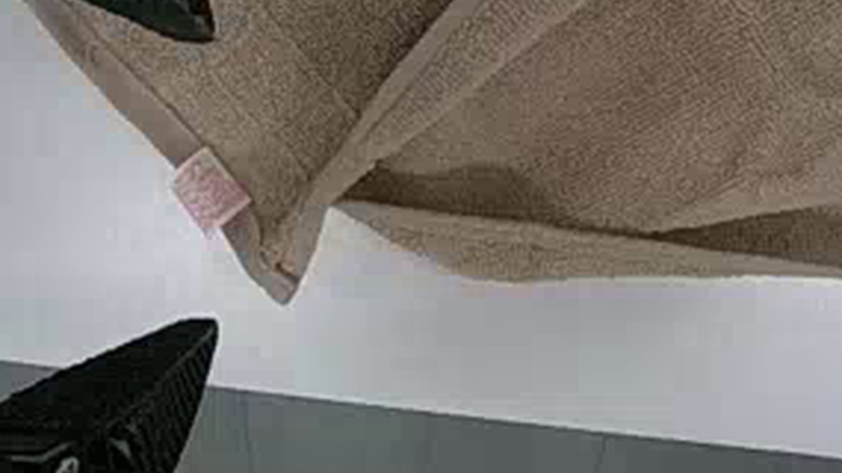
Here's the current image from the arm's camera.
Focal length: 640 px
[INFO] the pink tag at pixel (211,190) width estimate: 2.0 cm
